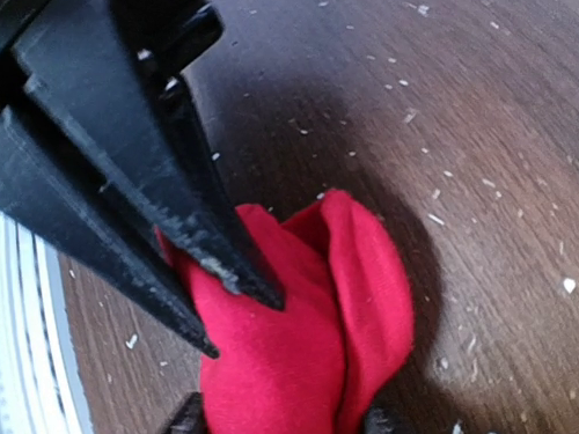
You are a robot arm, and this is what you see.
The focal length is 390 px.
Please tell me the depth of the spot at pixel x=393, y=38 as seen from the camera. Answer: 115 mm
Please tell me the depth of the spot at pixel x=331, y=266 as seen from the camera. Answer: 94 mm
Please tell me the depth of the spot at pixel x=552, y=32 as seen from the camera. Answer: 87 mm
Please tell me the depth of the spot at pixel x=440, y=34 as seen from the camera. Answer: 106 mm
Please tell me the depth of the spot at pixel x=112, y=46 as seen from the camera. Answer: 61 mm
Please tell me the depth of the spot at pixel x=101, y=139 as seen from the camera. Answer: 66 mm
